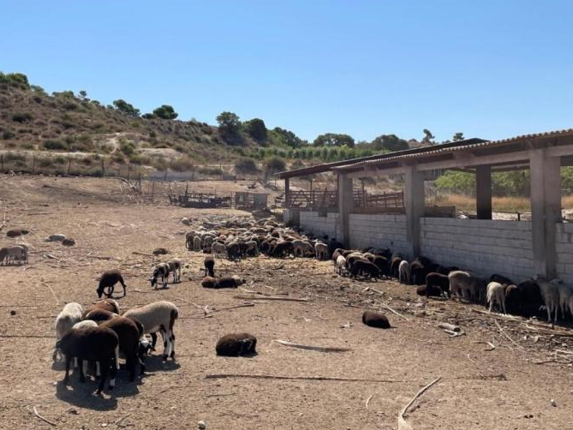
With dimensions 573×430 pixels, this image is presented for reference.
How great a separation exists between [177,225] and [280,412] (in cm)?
2656

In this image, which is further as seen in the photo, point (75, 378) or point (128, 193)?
point (128, 193)

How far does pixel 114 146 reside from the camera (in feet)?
207

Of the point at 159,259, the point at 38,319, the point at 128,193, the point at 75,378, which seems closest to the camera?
the point at 75,378

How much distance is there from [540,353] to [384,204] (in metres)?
22.4

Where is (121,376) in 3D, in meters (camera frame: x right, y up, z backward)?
(-2.41, -2.35, -8.04)

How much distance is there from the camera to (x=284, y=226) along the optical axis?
107ft

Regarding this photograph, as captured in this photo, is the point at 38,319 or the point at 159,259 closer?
the point at 38,319

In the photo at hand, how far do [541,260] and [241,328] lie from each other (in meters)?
8.43

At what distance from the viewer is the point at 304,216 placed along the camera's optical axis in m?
31.8

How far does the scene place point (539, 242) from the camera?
48.9 feet

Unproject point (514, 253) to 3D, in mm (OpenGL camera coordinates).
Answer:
(6419, -1072, -16003)

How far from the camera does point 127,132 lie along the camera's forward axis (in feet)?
238

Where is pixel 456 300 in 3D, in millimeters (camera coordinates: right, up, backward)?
(4742, -2374, -15767)

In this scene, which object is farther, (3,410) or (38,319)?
(38,319)

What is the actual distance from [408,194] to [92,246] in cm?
1389

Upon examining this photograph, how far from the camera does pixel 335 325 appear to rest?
12.1 metres

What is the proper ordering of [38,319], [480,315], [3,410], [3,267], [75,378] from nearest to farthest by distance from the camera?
[3,410] → [75,378] → [38,319] → [480,315] → [3,267]

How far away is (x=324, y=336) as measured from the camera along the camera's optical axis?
36.0 ft

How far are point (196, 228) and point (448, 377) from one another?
25.2 metres

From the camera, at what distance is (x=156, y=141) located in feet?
233

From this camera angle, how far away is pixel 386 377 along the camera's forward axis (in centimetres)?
841

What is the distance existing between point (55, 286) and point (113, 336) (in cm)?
916
